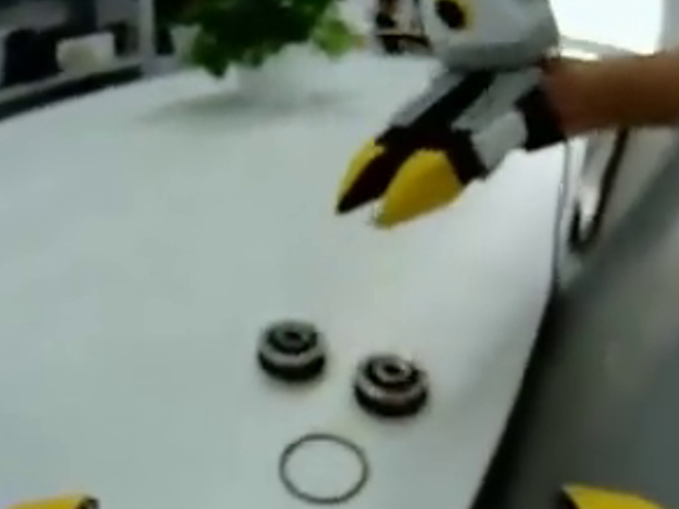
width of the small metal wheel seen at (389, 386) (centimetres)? About 4.1 centimetres
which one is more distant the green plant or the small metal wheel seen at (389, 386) The green plant
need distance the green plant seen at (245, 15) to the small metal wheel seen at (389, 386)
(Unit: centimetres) About 76.4 centimetres
